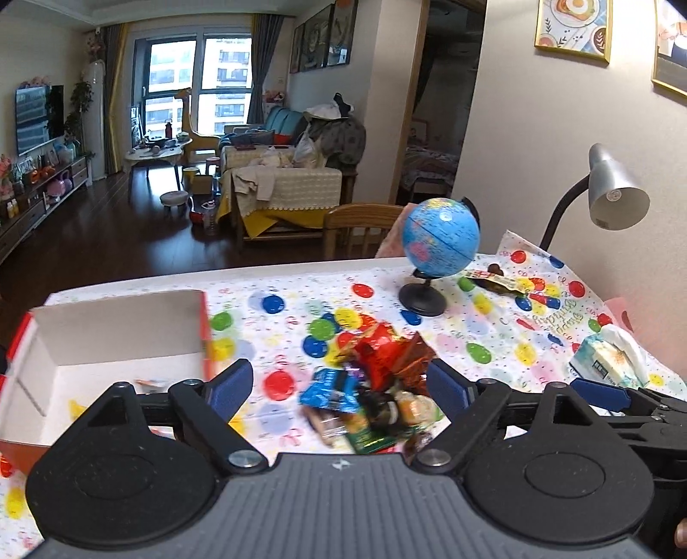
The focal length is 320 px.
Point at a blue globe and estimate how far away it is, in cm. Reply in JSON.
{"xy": [440, 231], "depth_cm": 47.9}
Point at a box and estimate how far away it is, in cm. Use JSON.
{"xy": [68, 352], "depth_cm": 33.4}
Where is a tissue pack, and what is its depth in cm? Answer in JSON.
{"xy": [597, 360], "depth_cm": 42.1}
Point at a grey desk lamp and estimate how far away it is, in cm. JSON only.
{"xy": [612, 214], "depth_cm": 45.1}
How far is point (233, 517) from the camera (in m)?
0.042
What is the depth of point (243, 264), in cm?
200.1
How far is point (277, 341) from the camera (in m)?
0.473
